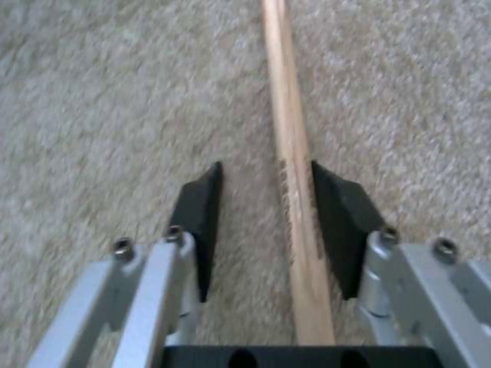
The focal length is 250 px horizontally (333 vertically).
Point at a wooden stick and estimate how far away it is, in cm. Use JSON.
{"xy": [309, 280], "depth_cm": 10.1}
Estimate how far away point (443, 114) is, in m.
0.132
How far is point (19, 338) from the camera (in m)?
0.116
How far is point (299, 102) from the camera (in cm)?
12.2
